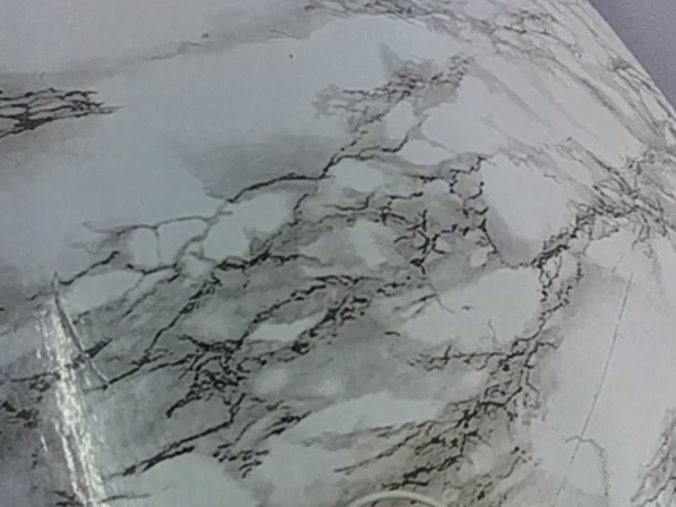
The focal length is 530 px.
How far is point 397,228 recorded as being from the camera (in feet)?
0.57

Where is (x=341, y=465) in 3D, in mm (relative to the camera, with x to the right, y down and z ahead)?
(1, 51, 122)

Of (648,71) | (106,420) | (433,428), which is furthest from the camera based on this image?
(648,71)

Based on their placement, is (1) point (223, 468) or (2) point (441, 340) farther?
(2) point (441, 340)

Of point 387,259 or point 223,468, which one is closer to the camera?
point 223,468

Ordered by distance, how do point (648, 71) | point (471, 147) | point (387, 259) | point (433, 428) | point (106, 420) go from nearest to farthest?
point (106, 420)
point (433, 428)
point (387, 259)
point (471, 147)
point (648, 71)

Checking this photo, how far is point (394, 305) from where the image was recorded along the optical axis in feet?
0.51

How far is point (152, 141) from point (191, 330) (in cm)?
6.0

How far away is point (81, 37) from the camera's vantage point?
15.5cm

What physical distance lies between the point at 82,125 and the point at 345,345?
0.318ft

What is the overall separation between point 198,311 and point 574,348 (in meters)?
0.14

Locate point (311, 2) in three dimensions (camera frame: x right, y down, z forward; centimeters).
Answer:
(-1.1, -11.6, 22.8)

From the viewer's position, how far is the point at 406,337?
0.15 m

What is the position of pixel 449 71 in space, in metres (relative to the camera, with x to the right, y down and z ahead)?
(0.055, -0.090, 0.250)

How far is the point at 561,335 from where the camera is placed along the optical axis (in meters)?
0.19

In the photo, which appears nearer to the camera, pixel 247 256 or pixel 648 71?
pixel 247 256

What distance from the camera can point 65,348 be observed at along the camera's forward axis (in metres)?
0.11

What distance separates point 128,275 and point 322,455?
0.211ft

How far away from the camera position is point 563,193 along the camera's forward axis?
0.24 m

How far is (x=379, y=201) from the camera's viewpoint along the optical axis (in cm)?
17.6

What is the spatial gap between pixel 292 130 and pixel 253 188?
0.03 meters

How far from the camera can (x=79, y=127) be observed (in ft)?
0.45

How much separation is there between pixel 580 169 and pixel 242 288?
21.2 centimetres
